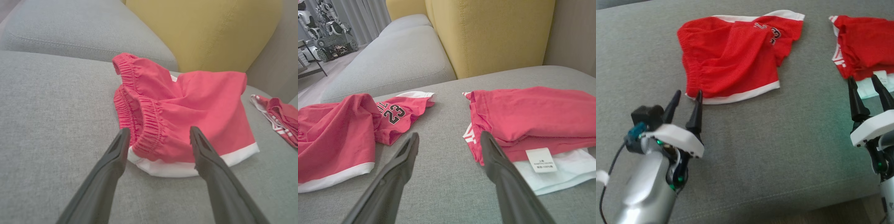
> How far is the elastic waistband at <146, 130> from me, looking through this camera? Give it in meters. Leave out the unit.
0.129
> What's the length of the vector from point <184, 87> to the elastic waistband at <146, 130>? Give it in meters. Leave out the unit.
0.111
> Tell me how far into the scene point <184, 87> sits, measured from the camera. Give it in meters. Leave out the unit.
0.213
